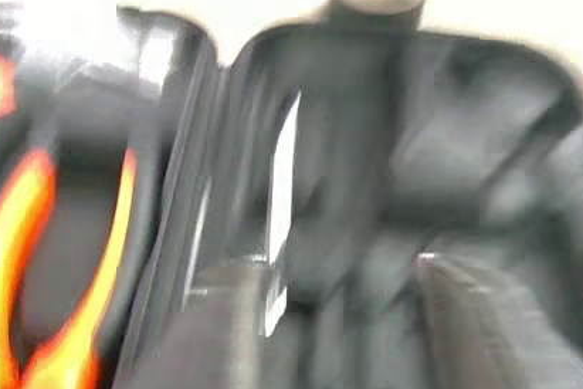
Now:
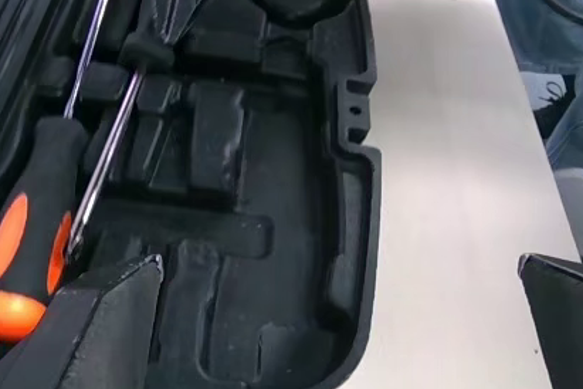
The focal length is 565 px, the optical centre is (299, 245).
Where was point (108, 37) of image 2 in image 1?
[304, 189]
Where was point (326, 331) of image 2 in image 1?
out of view
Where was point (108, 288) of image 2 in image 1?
on the gripper
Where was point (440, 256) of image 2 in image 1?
out of view
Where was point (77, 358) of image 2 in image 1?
on the gripper
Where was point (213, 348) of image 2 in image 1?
out of view
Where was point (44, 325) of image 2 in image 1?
on the gripper
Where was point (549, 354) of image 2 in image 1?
on the gripper
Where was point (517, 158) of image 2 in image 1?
out of view
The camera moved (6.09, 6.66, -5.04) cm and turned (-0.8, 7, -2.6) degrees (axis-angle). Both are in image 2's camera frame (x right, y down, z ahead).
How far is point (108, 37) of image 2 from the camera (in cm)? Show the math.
Match in image 1: (304, 189)
Lens distortion: small
With the camera's turn undone = (304, 189) rotated by (0.8, -7, 2.6) degrees = (237, 179)
Shift in y = 179 - 37 = 142 px
Pixels from centre = 179 - 245 = -66 px
Depth = (focal length · move down - pixels from centre · move ahead) / shift = (565 · 6.66 - (-66) · (-5.04)) / 142 = (3762.9 - 332.64) / 142 = 3430.26 / 142 = 24.2 cm
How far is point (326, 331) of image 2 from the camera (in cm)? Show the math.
Match in image 1: out of view, so can't triangulate
Depth by eye ≈ 19.0 cm
